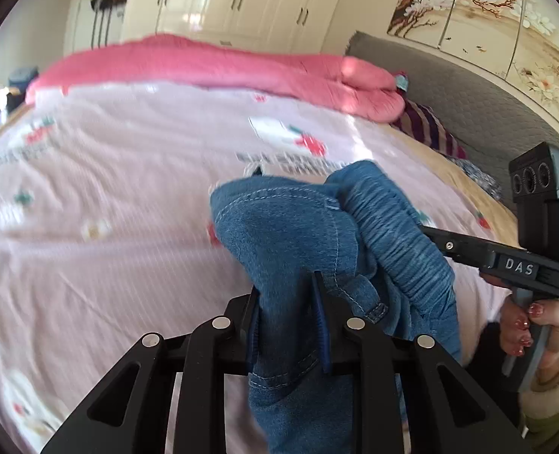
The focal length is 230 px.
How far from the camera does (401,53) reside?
4.061 feet

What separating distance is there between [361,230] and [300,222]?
4.0 centimetres

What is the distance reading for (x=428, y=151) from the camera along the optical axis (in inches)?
32.11

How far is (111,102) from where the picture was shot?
0.363 meters

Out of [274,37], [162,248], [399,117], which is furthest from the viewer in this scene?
[274,37]

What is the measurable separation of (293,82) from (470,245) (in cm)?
70.4

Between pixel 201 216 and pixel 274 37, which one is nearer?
pixel 201 216

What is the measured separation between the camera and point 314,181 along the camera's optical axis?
1.087 ft

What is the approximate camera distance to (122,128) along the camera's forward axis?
30.7 cm

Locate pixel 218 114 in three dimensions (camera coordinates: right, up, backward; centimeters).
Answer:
(-12.3, 22.5, -41.7)

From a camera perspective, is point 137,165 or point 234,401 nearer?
point 234,401

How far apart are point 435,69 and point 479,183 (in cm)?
92.3

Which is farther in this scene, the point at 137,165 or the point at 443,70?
the point at 443,70

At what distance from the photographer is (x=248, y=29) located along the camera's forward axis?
6.070ft

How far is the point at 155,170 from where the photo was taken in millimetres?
258

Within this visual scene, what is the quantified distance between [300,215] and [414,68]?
5.982ft

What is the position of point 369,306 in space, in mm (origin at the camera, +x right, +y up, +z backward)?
(43, -39, -103)

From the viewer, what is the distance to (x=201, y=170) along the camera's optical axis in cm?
28.2

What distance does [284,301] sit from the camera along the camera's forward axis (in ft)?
0.308

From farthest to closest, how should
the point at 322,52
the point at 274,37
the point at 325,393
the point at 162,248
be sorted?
the point at 322,52
the point at 274,37
the point at 162,248
the point at 325,393

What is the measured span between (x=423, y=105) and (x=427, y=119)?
27.2cm

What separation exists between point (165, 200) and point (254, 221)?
0.560 ft

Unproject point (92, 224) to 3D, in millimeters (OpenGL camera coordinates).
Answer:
(-192, 1, -181)
